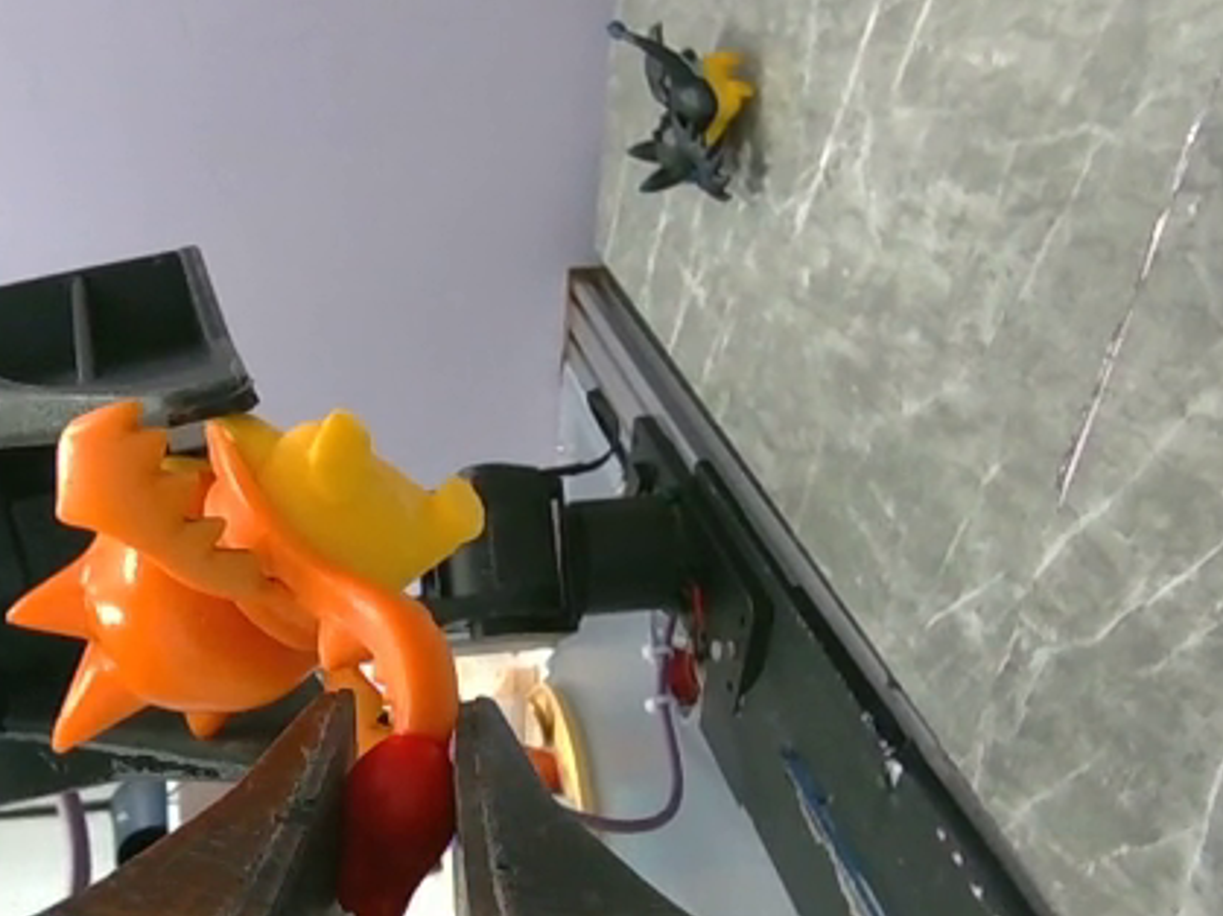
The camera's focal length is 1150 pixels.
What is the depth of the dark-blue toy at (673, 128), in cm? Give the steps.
True size ~ 6.1 cm
Endpoints: (667, 188), (682, 52)
Size in pixels = sqrt((682 - 667)**2 + (188 - 52)**2) = 137 px
Depth = focal length * true size / size in pixels = 1150 * 6.1 / 137 = 51.2 cm
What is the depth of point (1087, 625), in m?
0.314
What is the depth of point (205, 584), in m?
0.149
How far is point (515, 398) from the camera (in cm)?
88.0
